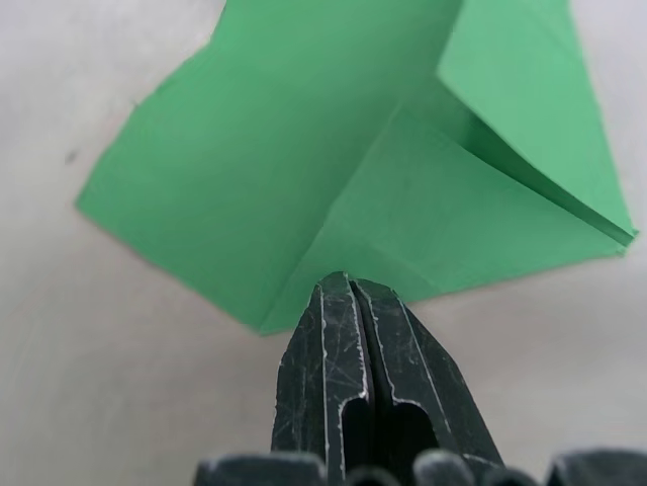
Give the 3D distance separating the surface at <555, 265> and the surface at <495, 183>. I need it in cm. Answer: 2.7 cm.
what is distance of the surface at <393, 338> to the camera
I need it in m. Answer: 0.067 m.
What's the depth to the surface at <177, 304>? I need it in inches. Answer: 4.5 in.
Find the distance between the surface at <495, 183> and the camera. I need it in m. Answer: 0.110 m.
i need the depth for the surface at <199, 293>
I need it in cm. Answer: 11.5 cm.
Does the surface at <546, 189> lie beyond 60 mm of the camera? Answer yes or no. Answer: Yes.
